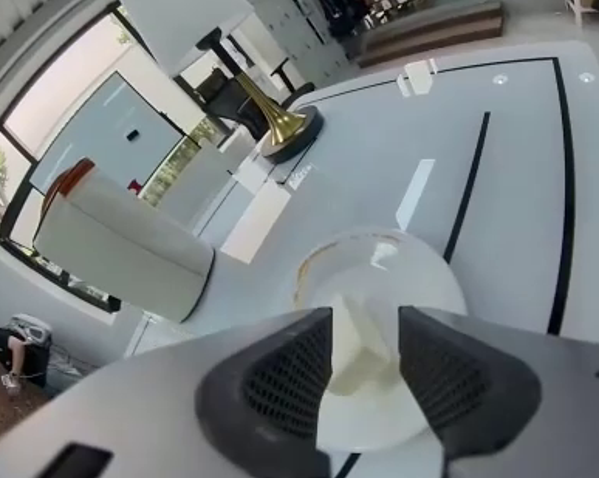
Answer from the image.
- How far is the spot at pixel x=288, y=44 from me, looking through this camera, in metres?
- About 2.18 metres
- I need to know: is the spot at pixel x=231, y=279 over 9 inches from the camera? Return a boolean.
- True
